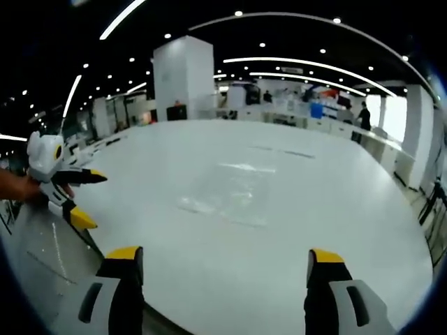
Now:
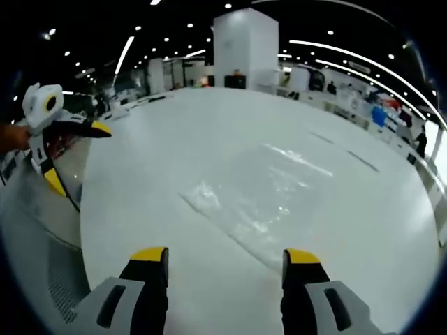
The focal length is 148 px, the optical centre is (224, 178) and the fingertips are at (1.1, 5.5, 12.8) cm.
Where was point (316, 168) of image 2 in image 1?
[262, 170]
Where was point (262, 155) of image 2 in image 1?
[219, 172]
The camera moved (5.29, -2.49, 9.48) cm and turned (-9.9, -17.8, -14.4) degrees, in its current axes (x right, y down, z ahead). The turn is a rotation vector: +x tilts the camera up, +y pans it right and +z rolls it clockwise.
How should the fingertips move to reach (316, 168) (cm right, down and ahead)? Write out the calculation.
In image 1: (262, 170)
Lens distortion: too large to triangulate
Depth ~ 24.4 cm
Right of the camera ~ 17.6 cm
Down from the camera ~ -1.9 cm
From the fingertips = (right, down, depth) - fingertips = (17.6, -1.9, 24.4) - (1.1, 5.5, 12.8) = (16.5, -7.4, 11.6) cm
Between the fingers? no
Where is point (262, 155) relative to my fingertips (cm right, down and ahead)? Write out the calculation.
In image 1: (219, 172)
Lens distortion: small
With the camera's turn undone = (219, 172) rotated by (9.9, 17.8, 14.4) degrees = (271, 150)
Parallax in x = 271 - 262 = 9 px, too small to triangulate
Depth ~ 27.3 cm
Right of the camera ~ 7.3 cm
Down from the camera ~ -4.3 cm
From the fingertips = (right, down, depth) - fingertips = (7.3, -4.3, 27.3) - (1.1, 5.5, 12.8) = (6.2, -9.8, 14.5) cm
Between the fingers? no
